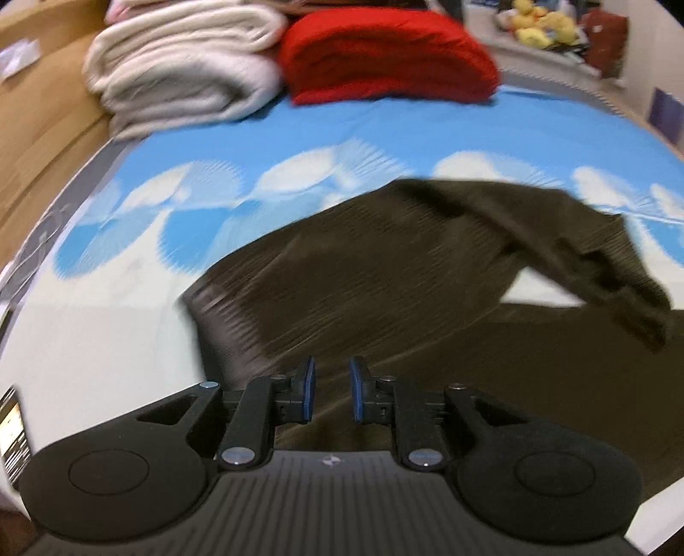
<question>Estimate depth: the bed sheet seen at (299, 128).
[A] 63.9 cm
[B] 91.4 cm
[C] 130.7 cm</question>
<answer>[A]</answer>
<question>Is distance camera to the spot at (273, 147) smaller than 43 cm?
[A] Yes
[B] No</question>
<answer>[B]</answer>
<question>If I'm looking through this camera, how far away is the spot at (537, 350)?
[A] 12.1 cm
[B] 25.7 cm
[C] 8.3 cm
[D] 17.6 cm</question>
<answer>[B]</answer>
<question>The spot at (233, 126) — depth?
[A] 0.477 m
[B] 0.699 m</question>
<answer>[B]</answer>
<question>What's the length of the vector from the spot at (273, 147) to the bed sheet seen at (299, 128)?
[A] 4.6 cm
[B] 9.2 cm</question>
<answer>[B]</answer>
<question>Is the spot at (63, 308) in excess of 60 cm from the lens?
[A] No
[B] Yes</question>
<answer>[A]</answer>
